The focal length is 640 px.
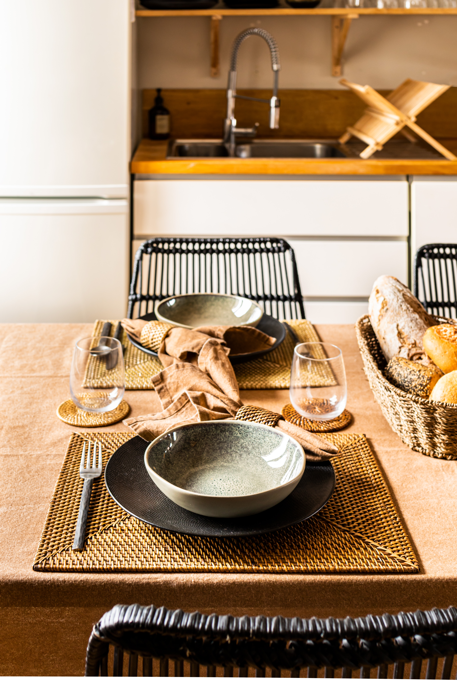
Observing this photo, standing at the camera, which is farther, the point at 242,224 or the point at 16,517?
the point at 242,224

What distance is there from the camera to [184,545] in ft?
2.21

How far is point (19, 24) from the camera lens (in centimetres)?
219

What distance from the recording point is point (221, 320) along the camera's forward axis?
1309 mm

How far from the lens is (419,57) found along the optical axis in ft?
9.59

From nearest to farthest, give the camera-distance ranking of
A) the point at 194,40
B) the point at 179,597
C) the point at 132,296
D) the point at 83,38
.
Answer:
the point at 179,597 → the point at 132,296 → the point at 83,38 → the point at 194,40

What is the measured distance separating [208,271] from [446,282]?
860 millimetres

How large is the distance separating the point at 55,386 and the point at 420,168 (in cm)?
181

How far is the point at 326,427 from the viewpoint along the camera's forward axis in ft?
3.06

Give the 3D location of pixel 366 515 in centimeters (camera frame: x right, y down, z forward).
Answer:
(16, 20, 73)

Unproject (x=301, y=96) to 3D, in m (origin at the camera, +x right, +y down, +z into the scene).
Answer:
(0.33, -1.13, 2.94)

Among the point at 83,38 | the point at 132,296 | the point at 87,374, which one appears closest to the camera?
the point at 87,374

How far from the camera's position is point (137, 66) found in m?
2.88

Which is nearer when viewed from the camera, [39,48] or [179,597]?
[179,597]

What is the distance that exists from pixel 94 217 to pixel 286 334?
4.28ft

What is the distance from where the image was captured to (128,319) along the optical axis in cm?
123

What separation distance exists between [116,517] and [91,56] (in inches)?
77.5

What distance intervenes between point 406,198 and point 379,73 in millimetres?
864

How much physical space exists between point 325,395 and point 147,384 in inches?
12.1

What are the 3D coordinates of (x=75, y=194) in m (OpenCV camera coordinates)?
(-0.56, -0.54, 2.34)

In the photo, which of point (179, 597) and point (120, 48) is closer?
point (179, 597)

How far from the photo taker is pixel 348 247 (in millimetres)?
2455

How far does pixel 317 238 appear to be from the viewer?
8.12ft
